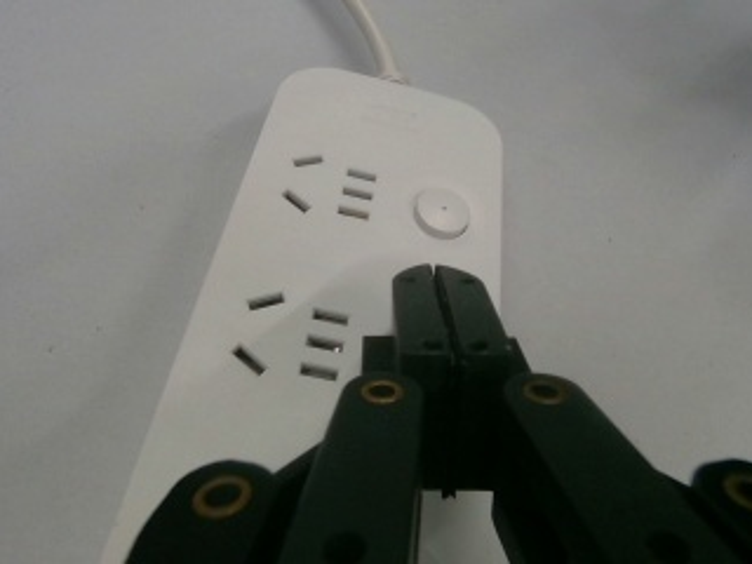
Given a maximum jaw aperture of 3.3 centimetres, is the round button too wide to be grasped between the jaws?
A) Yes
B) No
B)
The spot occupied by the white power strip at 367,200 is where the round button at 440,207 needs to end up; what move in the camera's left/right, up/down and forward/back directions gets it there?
1.8 centimetres left, 0.2 centimetres up, 0.2 centimetres back.
